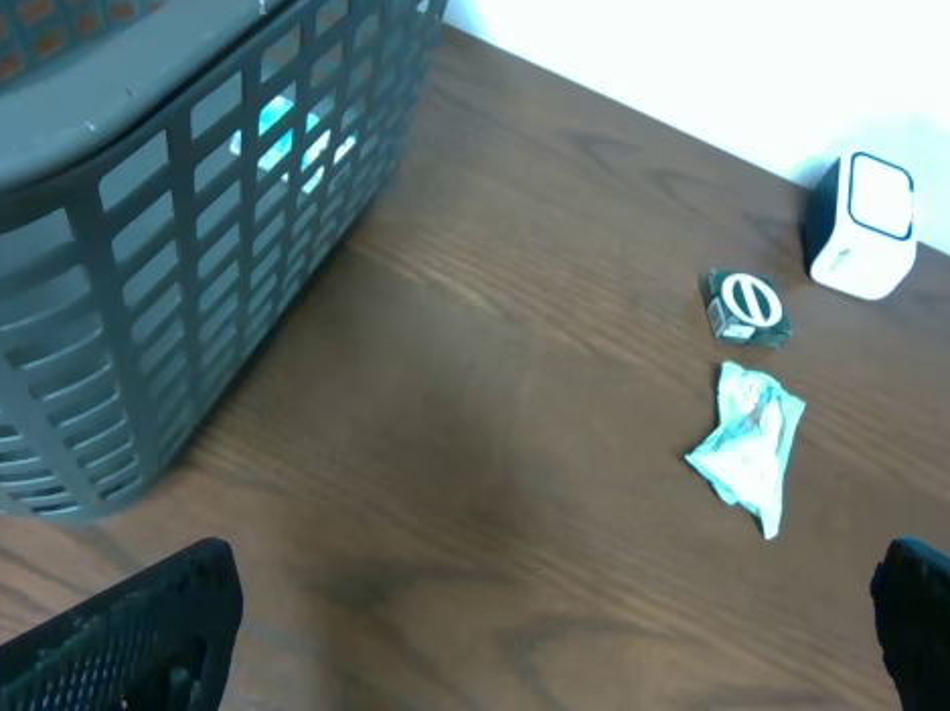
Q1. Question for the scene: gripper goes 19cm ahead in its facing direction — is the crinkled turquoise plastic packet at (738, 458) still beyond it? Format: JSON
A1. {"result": true}

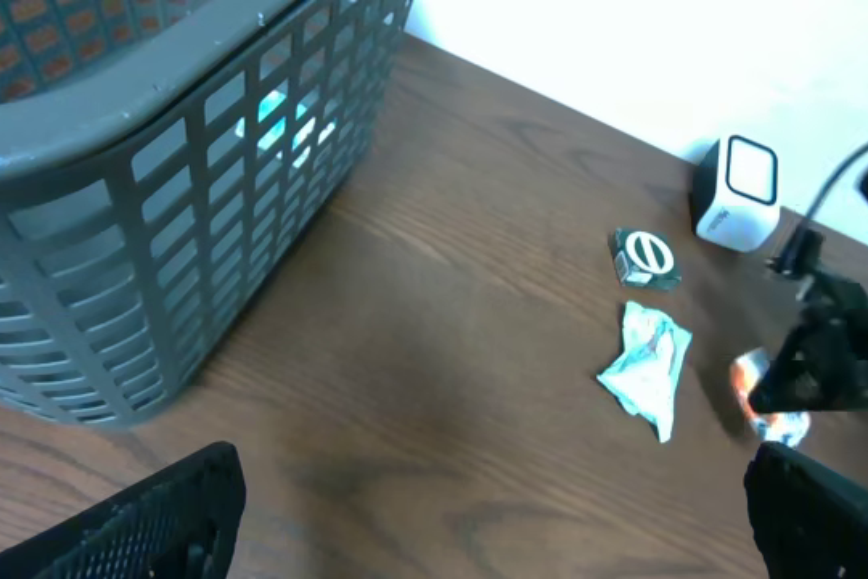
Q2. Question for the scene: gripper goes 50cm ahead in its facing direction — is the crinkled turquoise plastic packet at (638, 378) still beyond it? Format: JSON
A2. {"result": false}

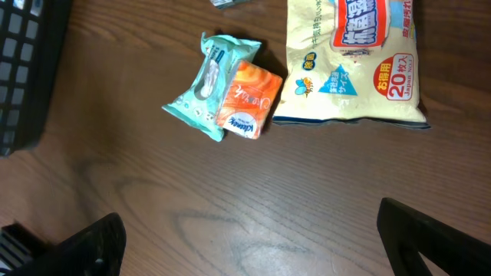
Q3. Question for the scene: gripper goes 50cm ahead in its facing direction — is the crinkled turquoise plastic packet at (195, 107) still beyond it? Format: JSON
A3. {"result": false}

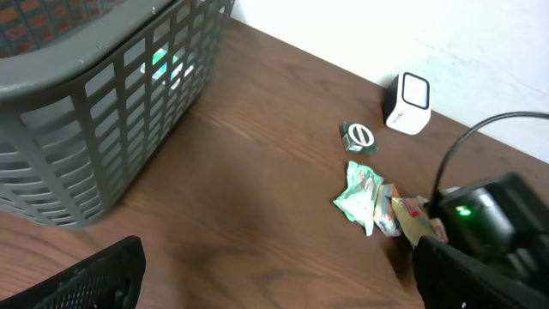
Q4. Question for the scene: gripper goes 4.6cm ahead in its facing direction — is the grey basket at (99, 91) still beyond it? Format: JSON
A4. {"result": true}

